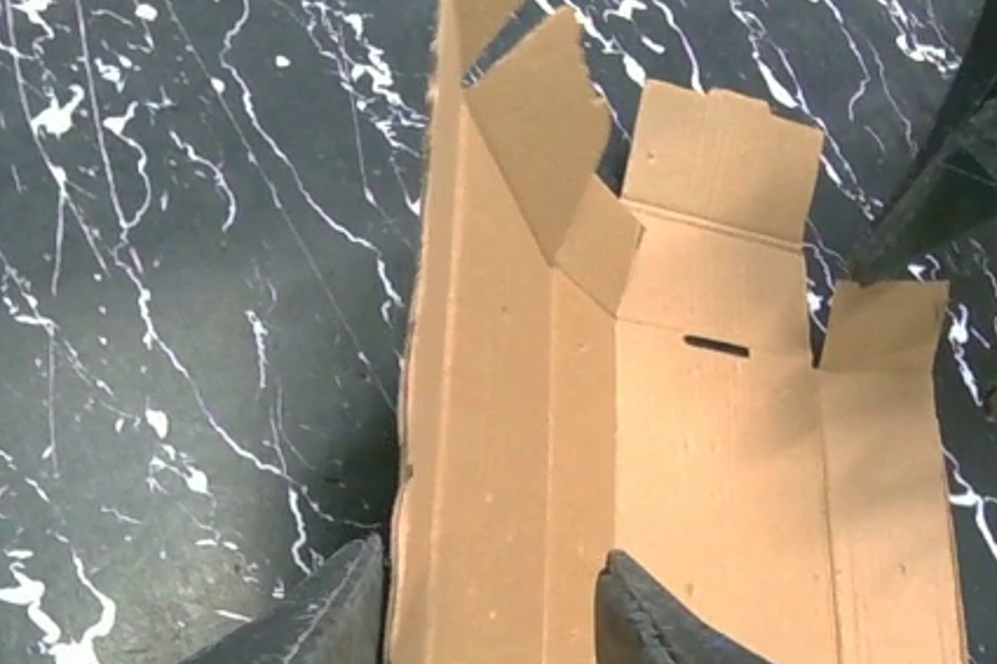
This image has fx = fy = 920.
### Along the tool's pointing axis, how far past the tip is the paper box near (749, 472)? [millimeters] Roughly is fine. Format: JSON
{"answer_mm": 138}

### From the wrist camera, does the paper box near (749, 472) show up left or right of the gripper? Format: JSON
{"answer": "right"}

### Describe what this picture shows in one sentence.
A brown, creased sheet of cardboard with several flaps lies on a black surface with white marble-like veins, with dark gripper fingers at the bottom edge.

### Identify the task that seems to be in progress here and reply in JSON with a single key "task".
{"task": "handling or folding a piece of cardboard"}

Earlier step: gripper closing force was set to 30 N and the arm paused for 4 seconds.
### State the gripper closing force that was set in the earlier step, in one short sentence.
The gripper closing force was set to 30 N.

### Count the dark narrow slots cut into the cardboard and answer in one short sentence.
There is one dark narrow slot in the cardboard.

